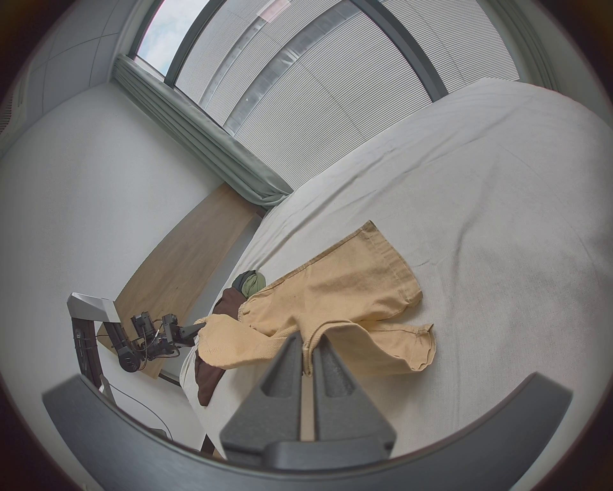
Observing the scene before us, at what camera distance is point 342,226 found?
0.468 m

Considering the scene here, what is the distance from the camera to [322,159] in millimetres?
1164

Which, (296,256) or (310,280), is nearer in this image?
(310,280)

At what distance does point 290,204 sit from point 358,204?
681 millimetres

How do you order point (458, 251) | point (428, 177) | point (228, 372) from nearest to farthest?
point (458, 251) < point (428, 177) < point (228, 372)

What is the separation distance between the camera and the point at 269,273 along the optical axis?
2.027ft

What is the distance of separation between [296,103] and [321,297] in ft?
4.036

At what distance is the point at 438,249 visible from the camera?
21.8cm

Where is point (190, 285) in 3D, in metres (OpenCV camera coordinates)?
(-0.698, 0.236, 0.859)

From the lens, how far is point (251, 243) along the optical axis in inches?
44.25

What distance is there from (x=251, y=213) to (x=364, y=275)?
129.3 cm

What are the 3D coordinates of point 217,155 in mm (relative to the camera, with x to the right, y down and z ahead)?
(-706, -723, 1127)

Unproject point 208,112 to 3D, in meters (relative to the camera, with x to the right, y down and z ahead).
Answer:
(-0.817, -1.115, 1.018)

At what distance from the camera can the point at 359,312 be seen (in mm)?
235

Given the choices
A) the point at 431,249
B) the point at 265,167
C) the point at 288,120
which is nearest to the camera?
the point at 431,249

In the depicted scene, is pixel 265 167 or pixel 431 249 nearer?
pixel 431 249

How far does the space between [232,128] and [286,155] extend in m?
0.506

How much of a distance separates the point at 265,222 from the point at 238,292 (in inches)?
29.08

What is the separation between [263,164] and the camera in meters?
1.246

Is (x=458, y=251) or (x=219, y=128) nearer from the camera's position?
(x=458, y=251)

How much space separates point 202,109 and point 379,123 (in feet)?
4.629

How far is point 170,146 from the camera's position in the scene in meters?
1.046

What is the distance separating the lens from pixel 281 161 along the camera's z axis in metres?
1.242
